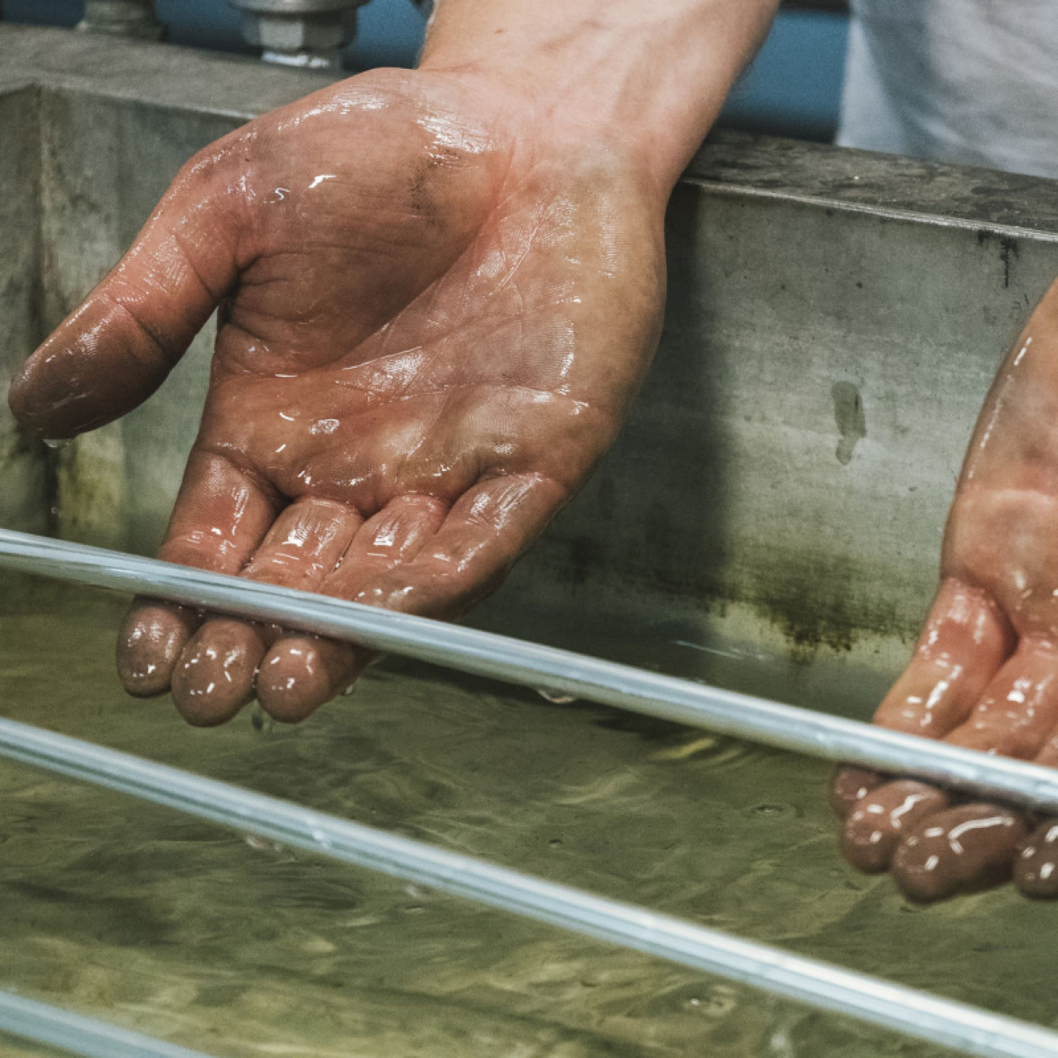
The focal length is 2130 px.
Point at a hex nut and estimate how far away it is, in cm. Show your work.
Location: (300, 31)
Edge pixels: (242, 32), (356, 30)
Span in the image = √((356 - 242)² + (32 - 30)²) = 114 px
Real span ≈ 4.0 cm
Depth = focal length × real span / span in the image = 2130 × 4.0 / 114 = 74.7 cm
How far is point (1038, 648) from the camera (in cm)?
45.6
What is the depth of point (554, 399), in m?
0.547
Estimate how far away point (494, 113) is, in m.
0.589
